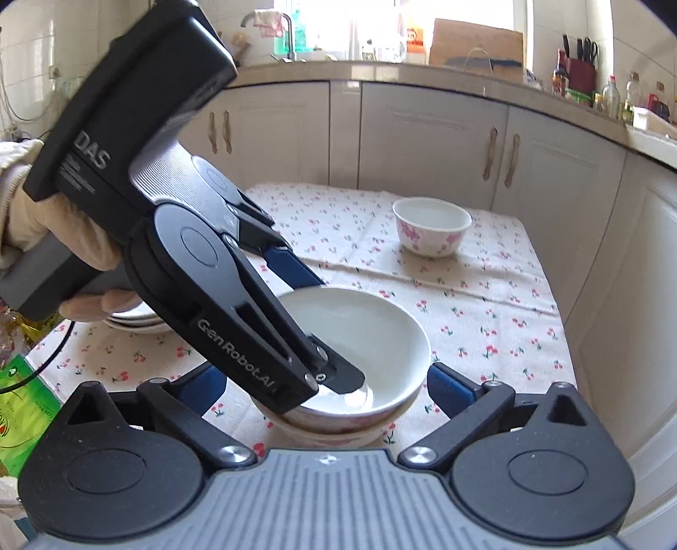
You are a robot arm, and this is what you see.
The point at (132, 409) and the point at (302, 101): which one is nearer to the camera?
point at (132, 409)
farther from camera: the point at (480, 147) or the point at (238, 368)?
point at (480, 147)
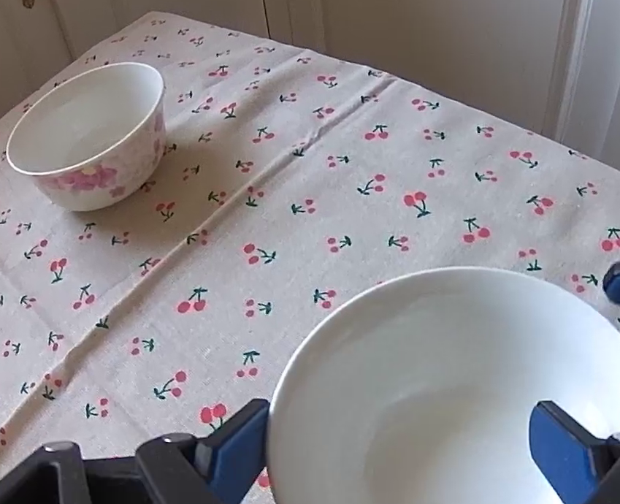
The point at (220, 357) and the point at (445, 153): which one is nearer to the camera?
point at (220, 357)
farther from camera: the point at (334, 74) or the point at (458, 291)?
point at (334, 74)
